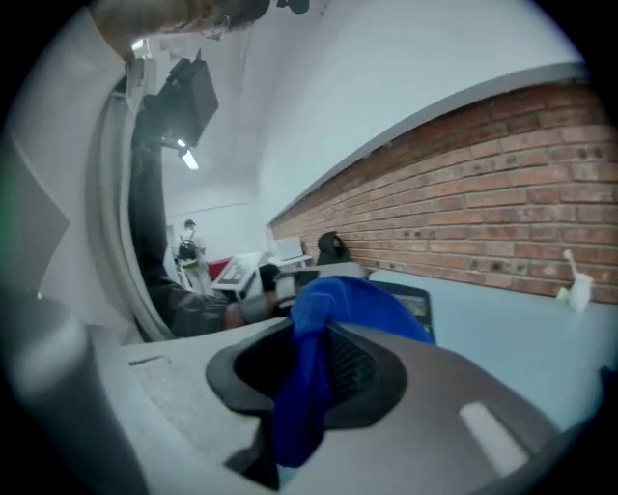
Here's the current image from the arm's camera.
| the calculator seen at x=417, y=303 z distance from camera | 13.0 centimetres |
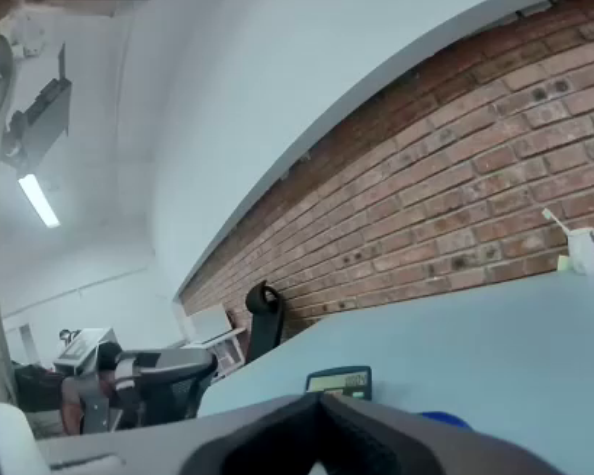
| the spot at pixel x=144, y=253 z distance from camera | 320.5 centimetres |
